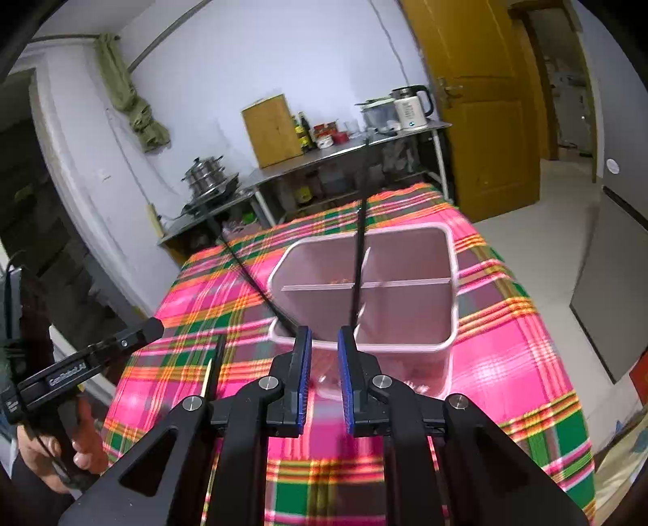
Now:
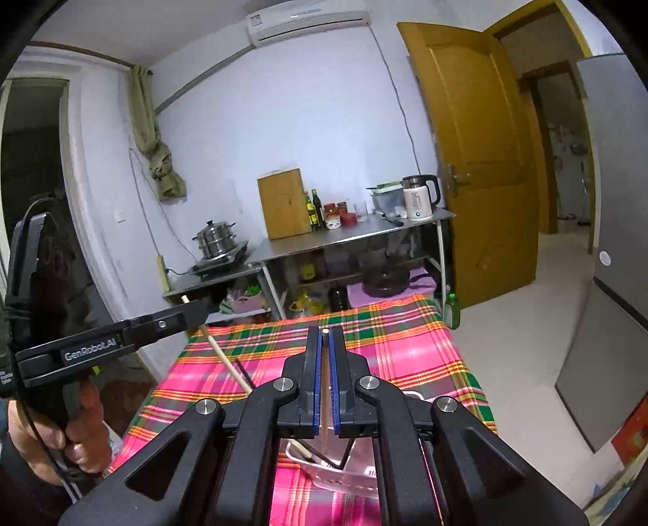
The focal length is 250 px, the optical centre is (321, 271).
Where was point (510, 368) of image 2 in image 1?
[523, 284]
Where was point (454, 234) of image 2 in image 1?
[452, 148]
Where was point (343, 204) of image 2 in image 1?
[333, 124]
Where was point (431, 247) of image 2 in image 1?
[430, 162]
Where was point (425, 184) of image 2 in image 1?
[417, 95]
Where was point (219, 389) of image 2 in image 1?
[210, 302]
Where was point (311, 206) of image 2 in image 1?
[300, 129]
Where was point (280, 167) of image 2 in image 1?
[263, 96]
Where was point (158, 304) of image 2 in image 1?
[153, 252]
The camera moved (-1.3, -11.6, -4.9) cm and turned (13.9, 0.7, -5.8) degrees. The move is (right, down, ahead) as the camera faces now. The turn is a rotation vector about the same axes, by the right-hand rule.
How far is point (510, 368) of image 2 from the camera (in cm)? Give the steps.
In image 1: (523, 284)
Lens distortion: too large to triangulate
Depth ≈ 97.1 cm
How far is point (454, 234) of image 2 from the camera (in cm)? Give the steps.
In image 1: (452, 148)
Lens distortion: too large to triangulate
Depth ≈ 134.0 cm
